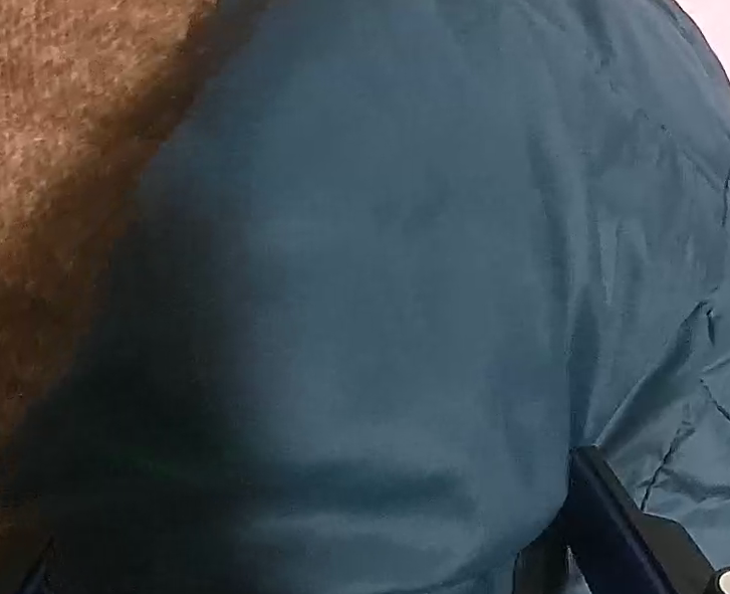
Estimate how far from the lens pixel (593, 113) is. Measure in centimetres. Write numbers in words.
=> Twelve centimetres
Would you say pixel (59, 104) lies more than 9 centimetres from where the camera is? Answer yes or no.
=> Yes
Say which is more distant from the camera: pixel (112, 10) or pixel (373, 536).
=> Pixel (112, 10)
